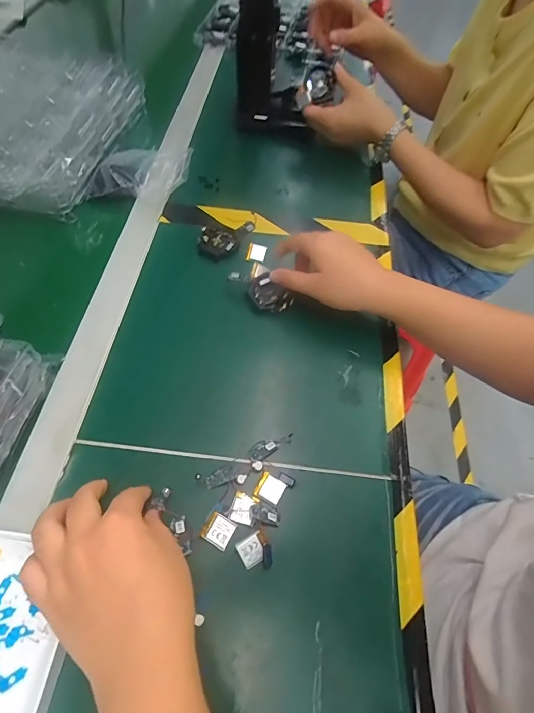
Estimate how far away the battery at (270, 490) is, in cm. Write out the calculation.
Endpoints: (258, 482), (282, 495)
Physical span ~ 2.3 cm
Span in pixels = sqrt((282 - 258)**2 + (495 - 482)**2) = 27 px
Focal length ~ 380 px
Distance = focal length * physical span / span in pixels = 380 * 2.3 / 27 = 32.4 cm
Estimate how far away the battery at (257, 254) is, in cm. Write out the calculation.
Endpoints: (247, 251), (265, 255)
Physical span ~ 2.3 cm
Span in pixels = sqrt((265 - 247)**2 + (255 - 251)**2) = 18 px
Distance = focal length * physical span / span in pixels = 380 * 2.3 / 18 = 48.6 cm
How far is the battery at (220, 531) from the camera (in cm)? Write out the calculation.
Endpoints: (226, 517), (210, 544)
Physical span ~ 2.5 cm
Span in pixels = sqrt((226 - 210)**2 + (544 - 517)**2) = 31 px
Distance = focal length * physical span / span in pixels = 380 * 2.5 / 31 = 30.6 cm
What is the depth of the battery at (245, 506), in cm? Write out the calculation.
Endpoints: (245, 493), (237, 523)
Physical span ~ 2.5 cm
Span in pixels = sqrt((245 - 237)**2 + (523 - 493)**2) = 31 px
Distance = focal length * physical span / span in pixels = 380 * 2.5 / 31 = 30.6 cm
